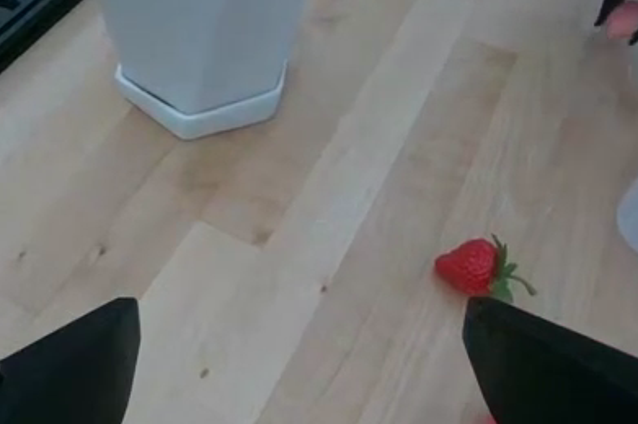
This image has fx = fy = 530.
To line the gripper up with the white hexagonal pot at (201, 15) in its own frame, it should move 4.2cm to the left and 6.9cm up.
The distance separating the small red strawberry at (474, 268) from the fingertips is 22.1cm.
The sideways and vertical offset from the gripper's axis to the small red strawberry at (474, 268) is 11.2cm to the right and 6.6cm down.
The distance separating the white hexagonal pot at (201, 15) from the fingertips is 22.3cm.
